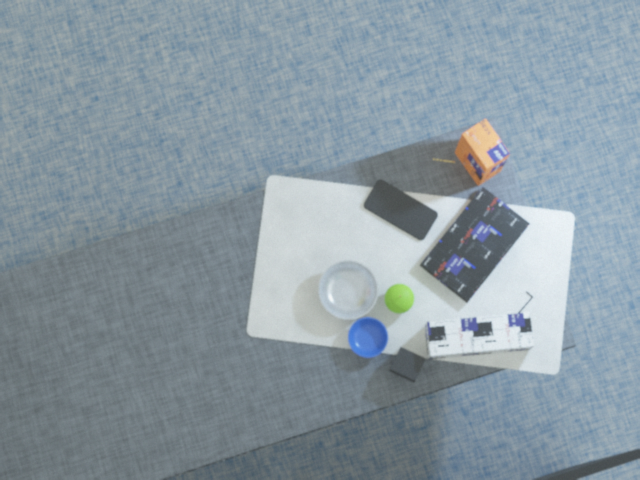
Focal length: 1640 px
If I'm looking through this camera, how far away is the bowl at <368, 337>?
11.5 ft or so.

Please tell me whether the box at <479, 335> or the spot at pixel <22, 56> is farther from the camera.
It would be the spot at pixel <22, 56>.

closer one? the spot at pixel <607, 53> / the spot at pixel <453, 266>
The spot at pixel <453, 266> sits closer.

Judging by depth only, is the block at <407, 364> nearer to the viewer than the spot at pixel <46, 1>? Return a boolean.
true

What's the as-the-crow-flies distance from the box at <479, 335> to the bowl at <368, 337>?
I get 0.8 ft.

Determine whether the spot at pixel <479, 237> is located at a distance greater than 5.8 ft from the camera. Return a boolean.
true

